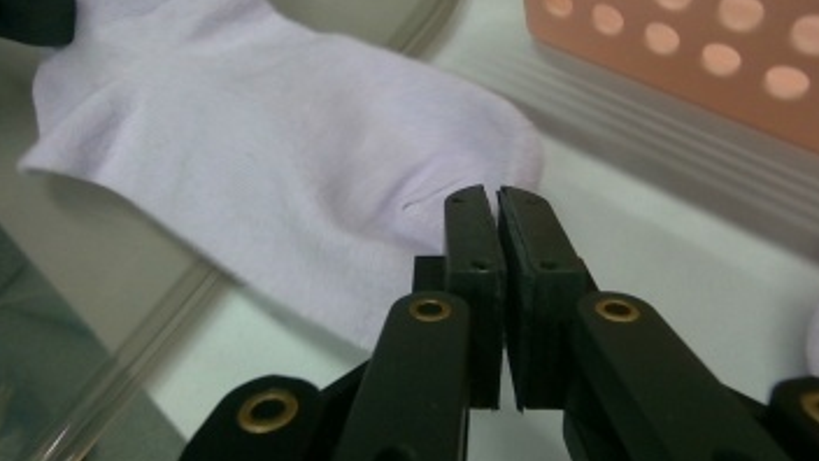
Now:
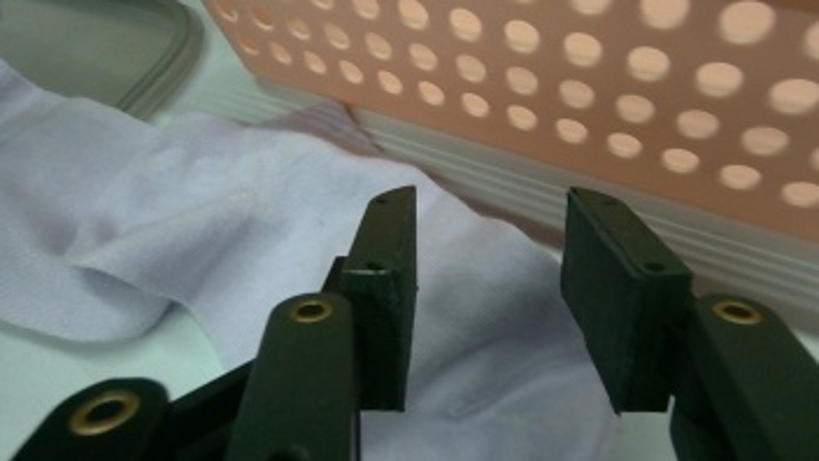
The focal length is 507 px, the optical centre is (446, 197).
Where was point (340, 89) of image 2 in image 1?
[679, 77]
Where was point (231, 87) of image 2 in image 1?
[502, 50]
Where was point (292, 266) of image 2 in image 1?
hidden
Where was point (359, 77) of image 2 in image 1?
[731, 69]
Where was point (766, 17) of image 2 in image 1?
out of view
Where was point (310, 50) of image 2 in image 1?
[669, 23]
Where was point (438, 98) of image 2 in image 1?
out of view
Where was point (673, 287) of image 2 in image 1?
on the gripper
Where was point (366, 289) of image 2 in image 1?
on the gripper
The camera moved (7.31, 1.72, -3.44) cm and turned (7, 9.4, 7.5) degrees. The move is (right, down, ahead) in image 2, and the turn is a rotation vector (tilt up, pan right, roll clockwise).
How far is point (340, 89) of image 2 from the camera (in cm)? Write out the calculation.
Match in image 1: (679, 77)
Lens distortion: small
Corrected for the turn = (679, 77) rotated by (-7, -9.4, -7.5) degrees = (569, 124)
Parallax in x = 569 - 340 = 229 px
Pixels from centre = 569 - 446 = 123 px
Depth = (focal length * move right - pixels from centre * move ahead) / parallax = (507 * 7.31 - 123 * (-3.44)) / 229 = (3706.17 - (-423.12)) / 229 = 4129.29 / 229 = 18.0 cm
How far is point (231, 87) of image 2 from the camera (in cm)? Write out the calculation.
Match in image 1: (502, 50)
Lens distortion: small
Corrected for the turn = (502, 50) rotated by (-7, -9.4, -7.5) degrees = (403, 115)
Parallax in x = 403 - 231 = 172 px
Pixels from centre = 403 - 446 = -43 px
Depth = (focal length * move right - pixels from centre * move ahead) / parallax = (507 * 7.31 - (-43) * (-3.44)) / 172 = (3706.17 - 147.92) / 172 = 3558.25 / 172 = 20.7 cm
